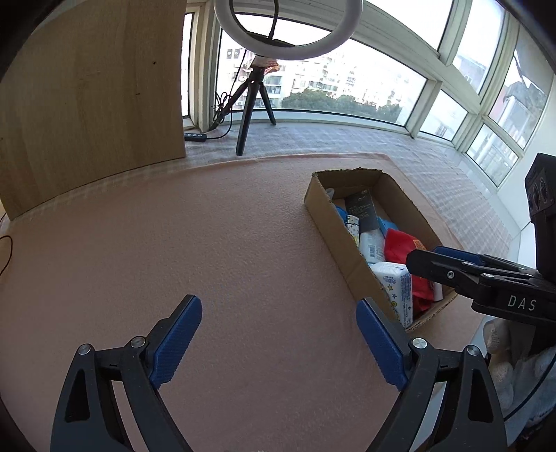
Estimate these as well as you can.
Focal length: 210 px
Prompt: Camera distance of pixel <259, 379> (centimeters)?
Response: 19.1

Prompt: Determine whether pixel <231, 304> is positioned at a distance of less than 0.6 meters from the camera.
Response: yes

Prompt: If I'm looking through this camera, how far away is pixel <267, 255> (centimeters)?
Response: 28.6

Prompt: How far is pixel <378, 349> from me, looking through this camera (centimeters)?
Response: 7.9

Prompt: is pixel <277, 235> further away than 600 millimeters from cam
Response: no

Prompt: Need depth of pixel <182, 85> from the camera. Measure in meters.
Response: 0.378

